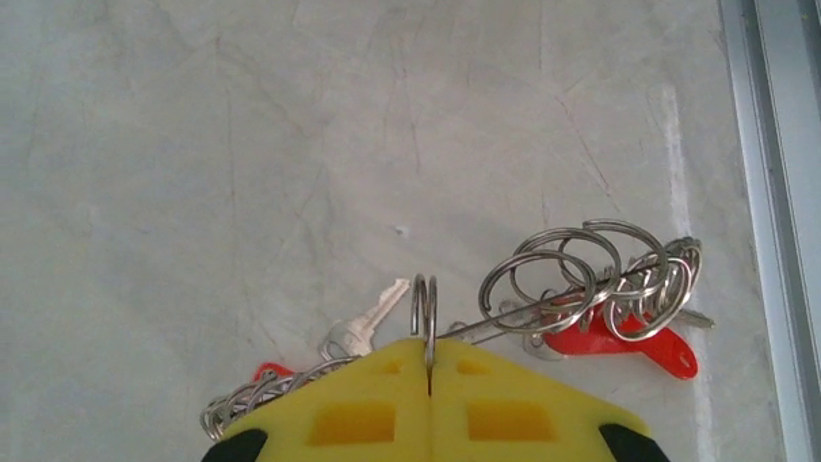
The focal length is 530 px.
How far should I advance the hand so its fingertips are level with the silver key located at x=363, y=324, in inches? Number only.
4.9
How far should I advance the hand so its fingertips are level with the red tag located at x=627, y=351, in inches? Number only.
4.0
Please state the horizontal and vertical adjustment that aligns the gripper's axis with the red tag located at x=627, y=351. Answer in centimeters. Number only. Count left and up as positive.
[-8.6, -9.8]
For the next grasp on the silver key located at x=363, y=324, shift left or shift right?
left
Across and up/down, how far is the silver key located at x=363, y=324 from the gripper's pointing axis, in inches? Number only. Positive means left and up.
[1.2, -4.1]
